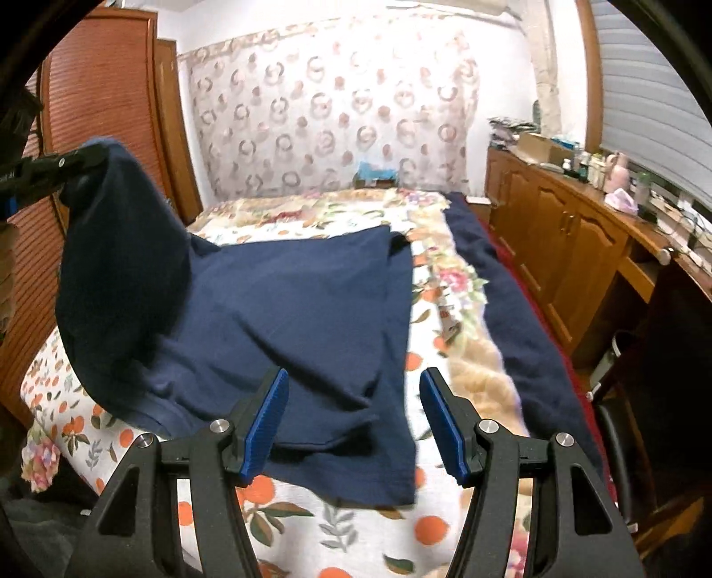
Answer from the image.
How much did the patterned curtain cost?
I can't tell the curtain's price from a photo.
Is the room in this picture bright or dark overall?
The room is bright overall, with the curtain at the back looking washed out by light.
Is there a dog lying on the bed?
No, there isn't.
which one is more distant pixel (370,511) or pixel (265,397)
For pixel (370,511) versus pixel (265,397), the deeper object is pixel (370,511).
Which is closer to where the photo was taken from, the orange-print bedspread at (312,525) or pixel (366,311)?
Between the orange-print bedspread at (312,525) and pixel (366,311), the one that comes first in depth is the orange-print bedspread at (312,525).
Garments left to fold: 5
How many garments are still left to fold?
5 garments
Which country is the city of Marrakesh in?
Morocco
